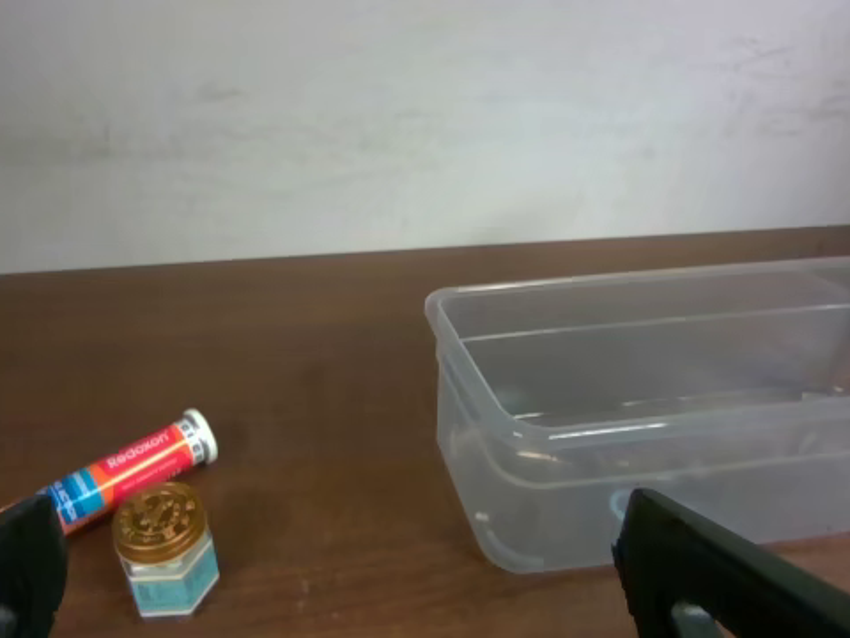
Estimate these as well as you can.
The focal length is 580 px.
Input: Specify the displacement of the fingertips to the small gold-lidded jar, resolved along the gripper's left-right, up-down and forward-back axes. In millimeters, please. Use a full sentence.
Output: The TCP reaches the small gold-lidded jar after a tool-frame translation of 78 millimeters left, 118 millimeters down and 107 millimeters forward.
Input: Lateral offset direction of the container near (705, 383) relative to the TCP: left or right? Use a full sentence.
Output: To reach the container near (705, 383), the hand has to go right.
Input: What distance along the pointing axis separates the jaws from the container near (705, 383) (millimeters)? Use a full sentence.
Output: The forward distance from the fingertips along the gripper's pointing direction to the container near (705, 383) is 259 millimeters.
